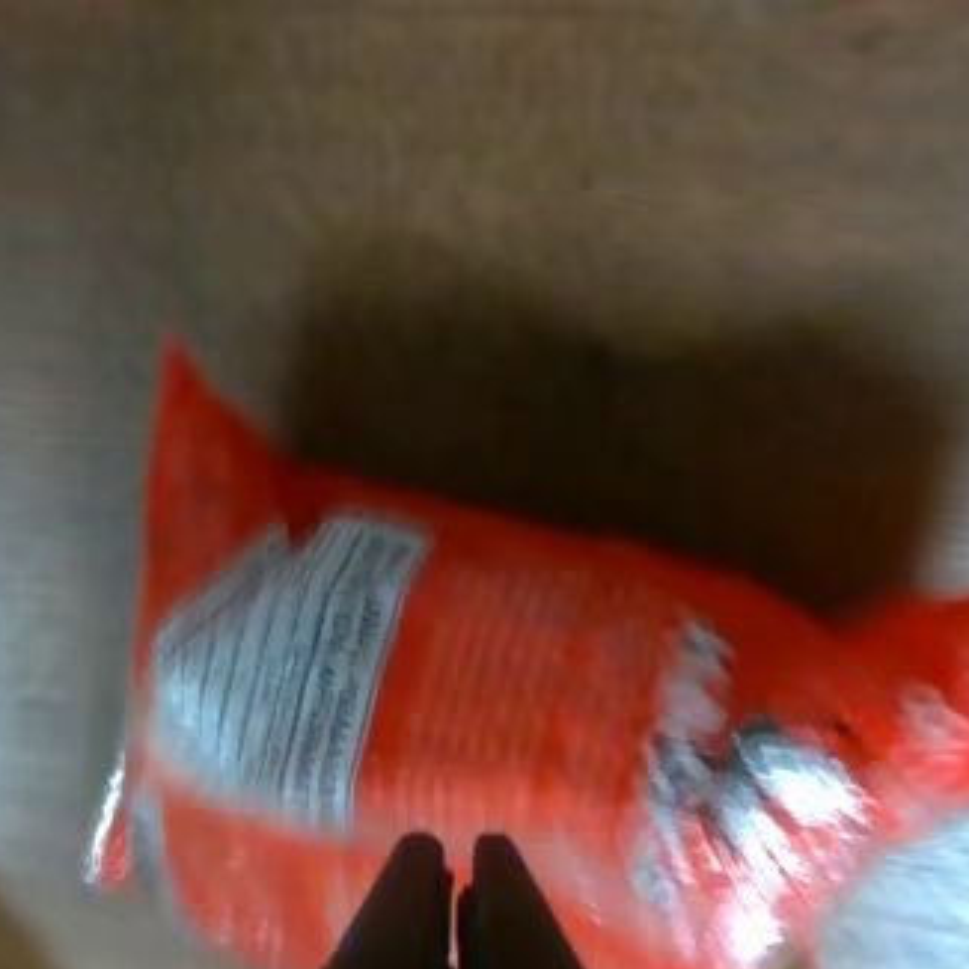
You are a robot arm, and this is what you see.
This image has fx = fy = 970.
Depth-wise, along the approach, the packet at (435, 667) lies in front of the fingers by 2.9 cm.
